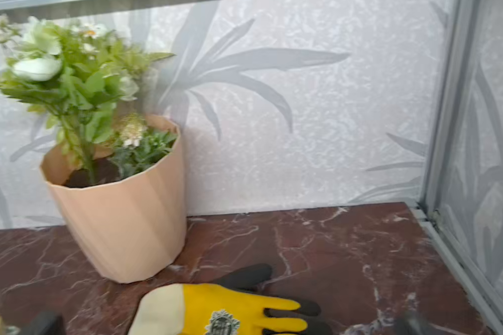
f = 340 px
Operator: I need the approach-axis distance from the fingertips to the yellow glove at pixel x=225, y=324. Answer in a sentence.
Robot: It's 21.0 centimetres.
Operator: I need to line up with the yellow glove at pixel x=225, y=324. How far sideways? Tell me briefly.
Robot: Close to 0.4 centimetres to the left.
